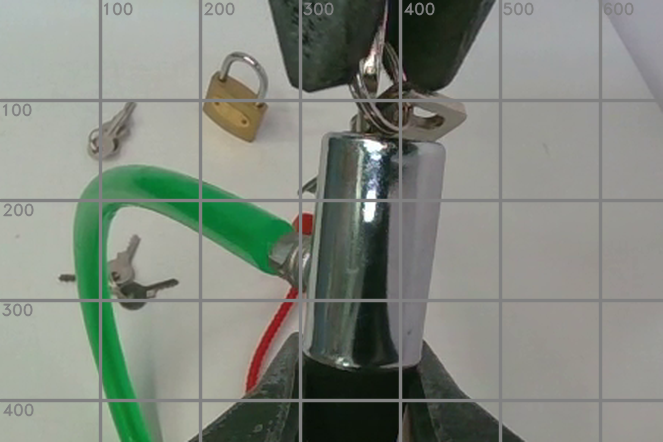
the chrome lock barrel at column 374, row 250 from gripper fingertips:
0.05 meters
